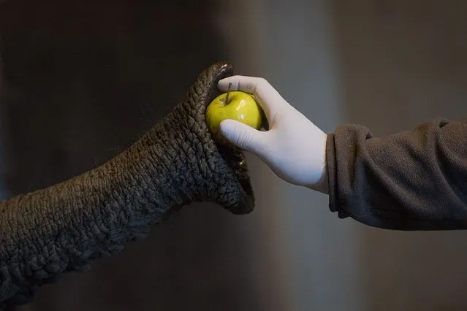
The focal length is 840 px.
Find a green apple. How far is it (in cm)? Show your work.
Position in the image: (233, 112)
Edge pixels: (206, 117), (259, 106)
Size in the image = √((259 - 206)² + (117 - 106)²) = 54 px
Actual size ≈ 6.8 cm
Depth = focal length · actual size / size in the image = 840 · 6.8 / 54 = 105.8 cm
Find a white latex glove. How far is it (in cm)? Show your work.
Position in the image: (281, 136)
Edge pixels: (225, 78), (327, 190)
Size in the image = √((327 - 225)² + (190 - 78)²) = 151 px
Actual size ≈ 18.5 cm
Depth = focal length · actual size / size in the image = 840 · 18.5 / 151 = 102.9 cm
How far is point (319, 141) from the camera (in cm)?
102.2
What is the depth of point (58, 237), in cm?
107.6
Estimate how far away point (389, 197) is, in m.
0.988
